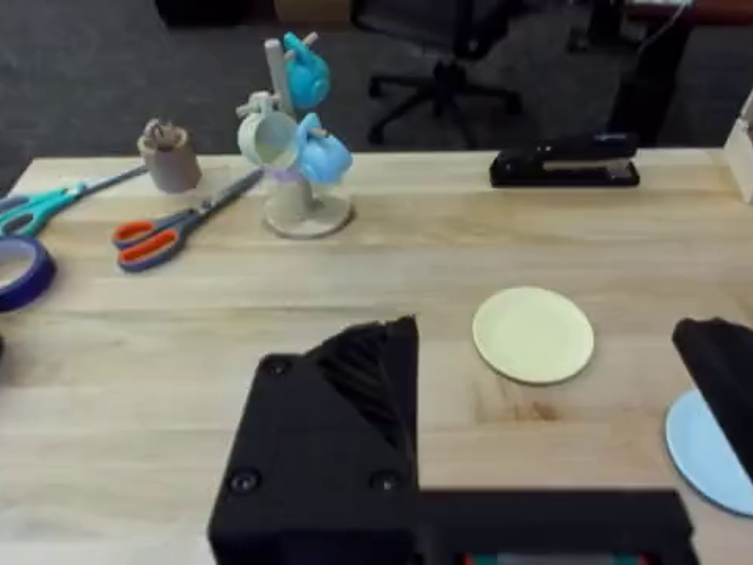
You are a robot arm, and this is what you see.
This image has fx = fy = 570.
closer one? the light blue plate near 702,454 / the cream-yellow plate near 532,328
Tell me briefly.
Answer:
Looks like the light blue plate.
Please check if the cream-yellow plate near 532,328's width goes beyond 20 centimetres.
Answer:
no
Give an estimate of the distance between the cream-yellow plate near 532,328 and the light blue plate near 702,454. Tell me briefly.
Answer:
Somewhere around 17.8 centimetres.
